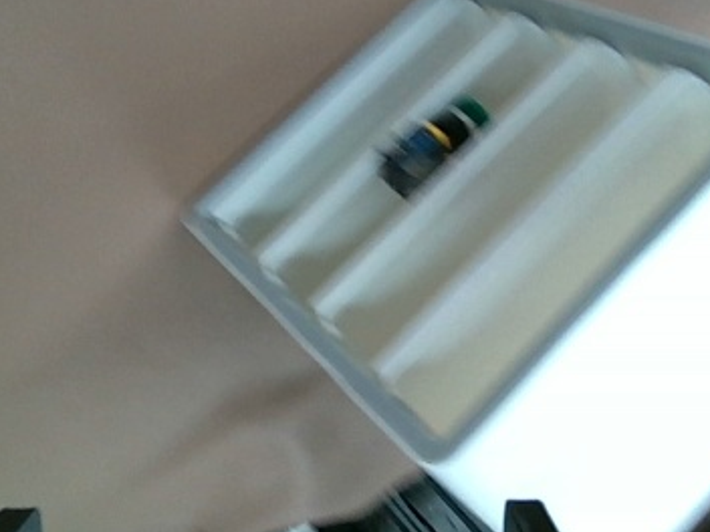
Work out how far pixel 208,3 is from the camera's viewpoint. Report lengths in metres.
0.495 metres

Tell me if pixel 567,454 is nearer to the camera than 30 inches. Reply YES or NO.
YES

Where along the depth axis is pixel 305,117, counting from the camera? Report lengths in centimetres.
56.8 centimetres

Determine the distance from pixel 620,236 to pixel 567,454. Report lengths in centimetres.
12.7 centimetres

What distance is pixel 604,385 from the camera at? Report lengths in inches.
17.2 inches

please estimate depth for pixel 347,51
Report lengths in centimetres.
57.5 centimetres

